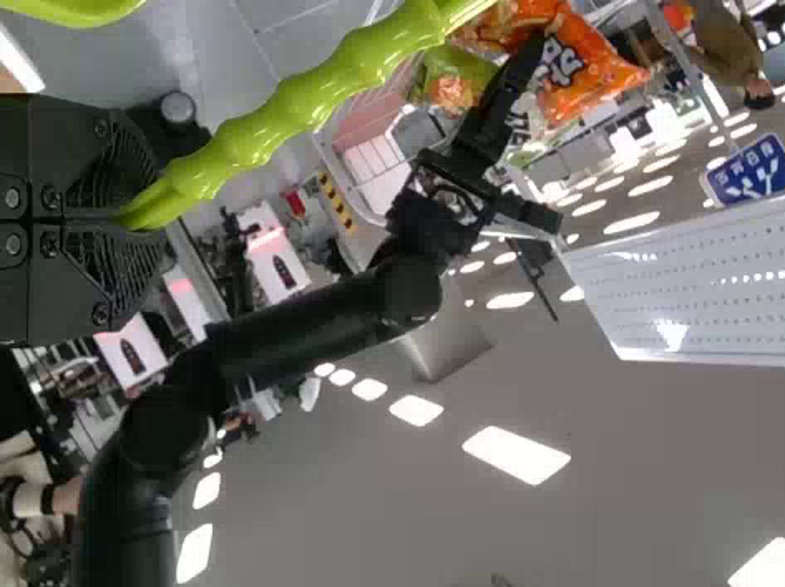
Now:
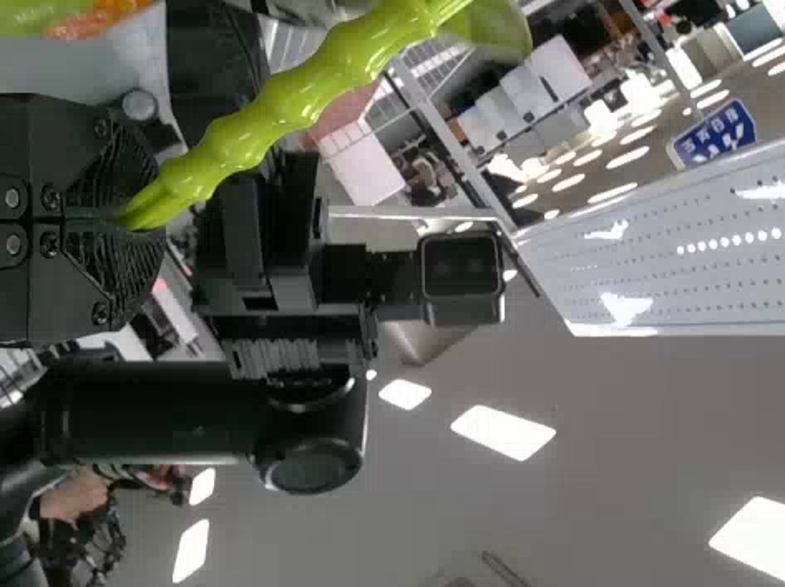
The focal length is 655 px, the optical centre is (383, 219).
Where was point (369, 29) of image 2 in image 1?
moved
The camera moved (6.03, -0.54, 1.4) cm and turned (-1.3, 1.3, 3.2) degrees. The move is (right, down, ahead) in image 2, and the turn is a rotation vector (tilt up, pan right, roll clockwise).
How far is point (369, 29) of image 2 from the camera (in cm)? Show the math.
Match in image 1: it moved, so can't triangulate
Depth by eye ≈ 12.7 cm
